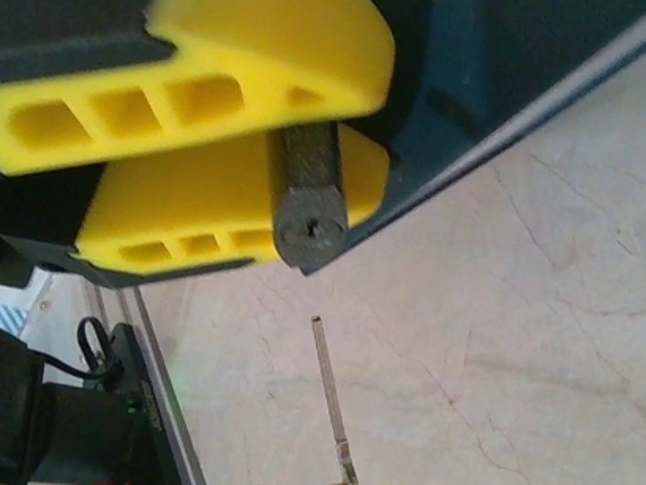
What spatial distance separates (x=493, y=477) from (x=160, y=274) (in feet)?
0.49

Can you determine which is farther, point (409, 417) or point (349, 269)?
point (349, 269)

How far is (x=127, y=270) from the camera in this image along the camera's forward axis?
0.14 metres

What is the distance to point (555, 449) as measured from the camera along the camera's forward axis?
206mm

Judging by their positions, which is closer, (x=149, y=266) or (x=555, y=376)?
(x=149, y=266)

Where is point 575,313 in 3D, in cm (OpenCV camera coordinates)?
(9.1, 2.6, 21.8)

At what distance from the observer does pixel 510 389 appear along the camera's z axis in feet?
0.75

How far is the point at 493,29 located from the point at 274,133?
0.04m

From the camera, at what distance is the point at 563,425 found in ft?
0.68

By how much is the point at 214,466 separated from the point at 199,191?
0.27 metres

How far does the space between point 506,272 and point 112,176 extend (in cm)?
16.6

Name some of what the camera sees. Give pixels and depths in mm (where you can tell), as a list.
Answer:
- box [567,2]: 87 mm
- key [330,398]

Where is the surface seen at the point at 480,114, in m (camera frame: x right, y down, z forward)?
(0.027, -0.022, 0.108)

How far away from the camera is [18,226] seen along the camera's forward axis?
127mm

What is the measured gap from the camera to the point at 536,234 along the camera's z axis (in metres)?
0.24

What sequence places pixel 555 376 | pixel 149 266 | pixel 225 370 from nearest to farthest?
pixel 149 266 → pixel 555 376 → pixel 225 370

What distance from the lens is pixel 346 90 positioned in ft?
0.32

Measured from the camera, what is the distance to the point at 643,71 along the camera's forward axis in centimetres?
23.1
